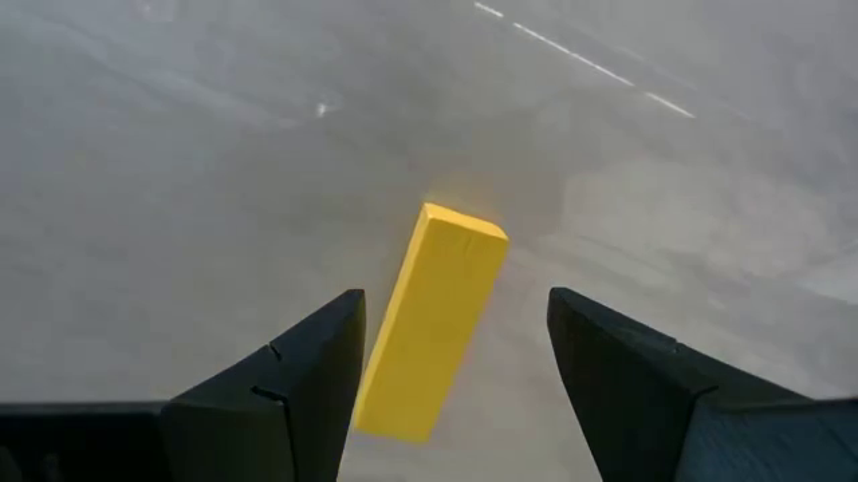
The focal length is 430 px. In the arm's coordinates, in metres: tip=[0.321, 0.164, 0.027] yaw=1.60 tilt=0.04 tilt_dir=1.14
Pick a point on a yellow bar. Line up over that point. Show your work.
Yellow bar: pixel (432, 322)
Going straight down, the gripper lands at: (462, 287)
Error right in the picture ≈ -0.008 m
Error up in the picture ≈ -0.010 m
Picture right, in the arm's axes = (cos(yaw), sin(yaw)) = (cos(1.60), sin(1.60)) = (-0.029, 1.000)
Picture up, in the arm's axes = (-sin(yaw), cos(yaw)) = (-1.000, -0.029)
Move = error right × picture right + error up × picture up = -0.008 × (-0.029, 1.000) + (-0.010) × (-1.000, -0.029) = (0.010, -0.008) m
Goal = tip + move = (0.321, 0.164) + (0.010, -0.008) = (0.331, 0.156) m
Length of the move = √(0.010² + (-0.008)²) = 0.013 m
Lined up to begin with (within 0.02 m)? 0.013 < 0.02, so yes
